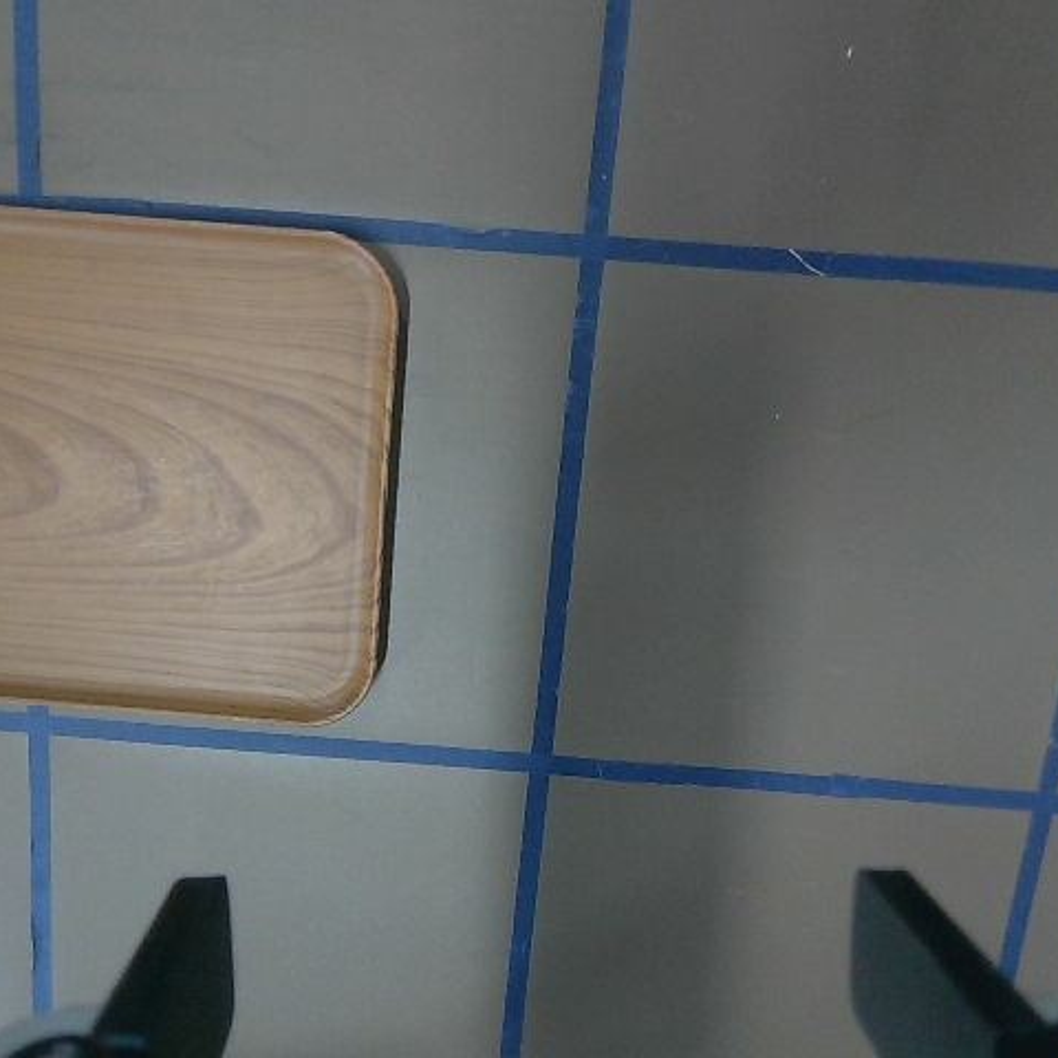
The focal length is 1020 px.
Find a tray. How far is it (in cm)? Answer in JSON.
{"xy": [54, 452], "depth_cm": 46.4}
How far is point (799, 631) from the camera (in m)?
0.475
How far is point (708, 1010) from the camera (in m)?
0.521
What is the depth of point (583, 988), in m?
0.520
